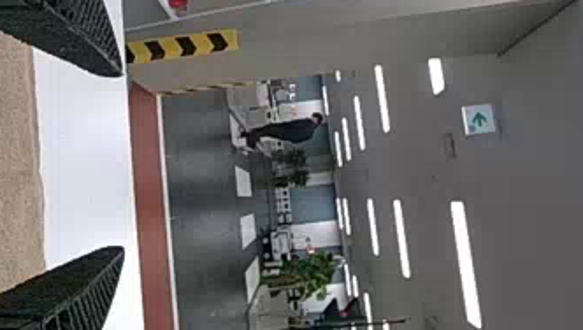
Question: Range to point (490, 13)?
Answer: about 226.8 centimetres

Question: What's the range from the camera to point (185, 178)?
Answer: about 391.0 centimetres

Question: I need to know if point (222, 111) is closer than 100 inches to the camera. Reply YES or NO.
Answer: NO

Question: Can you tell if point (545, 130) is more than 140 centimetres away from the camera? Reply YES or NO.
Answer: YES

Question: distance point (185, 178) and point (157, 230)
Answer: about 97.6 centimetres

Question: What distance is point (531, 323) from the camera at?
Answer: about 302.9 centimetres

